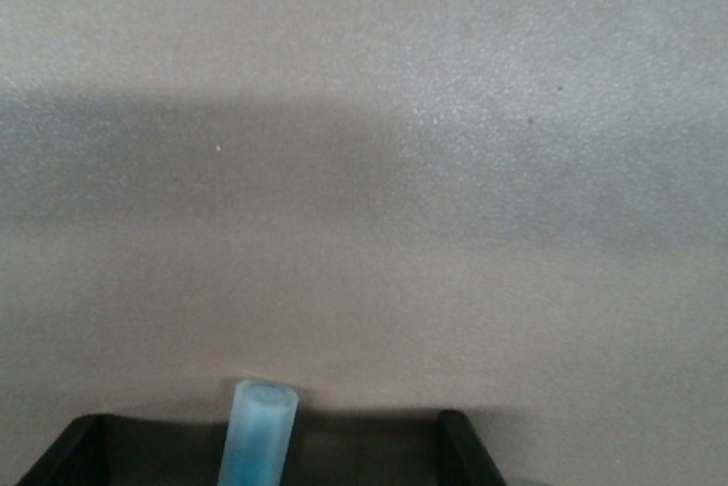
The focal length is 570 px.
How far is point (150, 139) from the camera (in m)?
0.13
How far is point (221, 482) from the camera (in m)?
0.14
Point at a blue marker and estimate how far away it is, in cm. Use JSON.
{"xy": [266, 406], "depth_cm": 13.4}
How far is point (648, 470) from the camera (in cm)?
14.2
